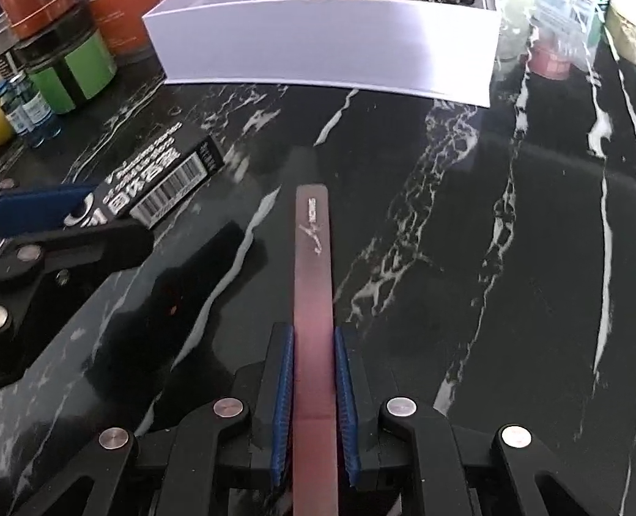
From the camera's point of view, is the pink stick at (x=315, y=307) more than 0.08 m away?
Yes
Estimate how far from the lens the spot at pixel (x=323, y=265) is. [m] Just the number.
0.133
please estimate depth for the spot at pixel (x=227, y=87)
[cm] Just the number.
22.5
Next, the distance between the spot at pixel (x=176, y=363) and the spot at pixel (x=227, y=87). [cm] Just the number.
17.8
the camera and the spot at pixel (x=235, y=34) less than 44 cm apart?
Yes
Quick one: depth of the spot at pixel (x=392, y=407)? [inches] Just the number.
3.1
